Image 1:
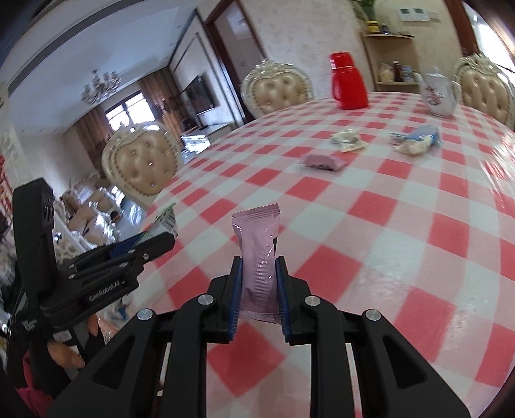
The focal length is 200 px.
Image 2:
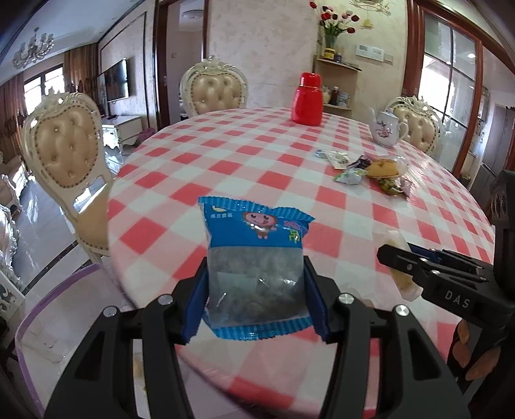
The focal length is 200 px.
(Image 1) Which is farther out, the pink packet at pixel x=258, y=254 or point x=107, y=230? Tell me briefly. Point x=107, y=230, by depth.
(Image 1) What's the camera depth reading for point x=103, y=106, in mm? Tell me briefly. Roughly 3367 mm.
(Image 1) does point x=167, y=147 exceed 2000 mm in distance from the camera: no
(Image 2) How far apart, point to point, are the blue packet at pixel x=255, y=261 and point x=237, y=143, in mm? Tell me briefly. About 481 mm apart.
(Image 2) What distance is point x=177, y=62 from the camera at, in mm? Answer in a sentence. Point x=177, y=62 sits about 2096 mm away.
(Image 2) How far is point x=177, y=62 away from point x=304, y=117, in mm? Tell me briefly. ~2606 mm
